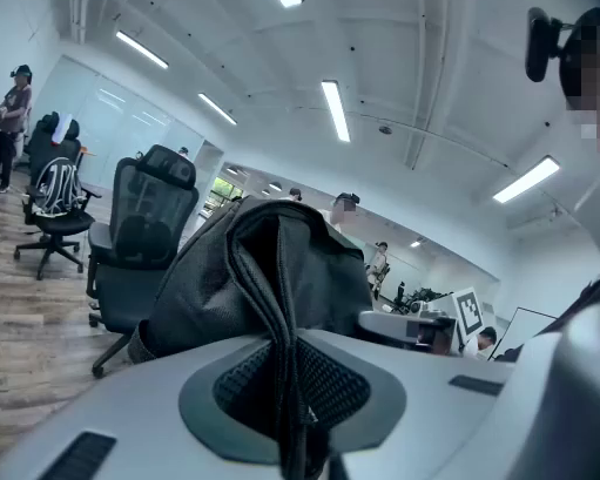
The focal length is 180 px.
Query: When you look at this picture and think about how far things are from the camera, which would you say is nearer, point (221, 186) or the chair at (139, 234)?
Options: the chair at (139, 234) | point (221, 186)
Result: the chair at (139, 234)
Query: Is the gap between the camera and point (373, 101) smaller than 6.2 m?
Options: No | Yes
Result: Yes
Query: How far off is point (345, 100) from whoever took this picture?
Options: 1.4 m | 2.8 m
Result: 2.8 m
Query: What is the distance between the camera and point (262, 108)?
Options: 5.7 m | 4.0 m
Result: 4.0 m
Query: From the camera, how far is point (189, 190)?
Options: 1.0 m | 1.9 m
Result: 1.0 m
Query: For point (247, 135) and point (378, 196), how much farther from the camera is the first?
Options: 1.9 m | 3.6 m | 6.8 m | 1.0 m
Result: 1.0 m
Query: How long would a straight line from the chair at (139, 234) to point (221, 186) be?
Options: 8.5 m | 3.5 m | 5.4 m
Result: 5.4 m
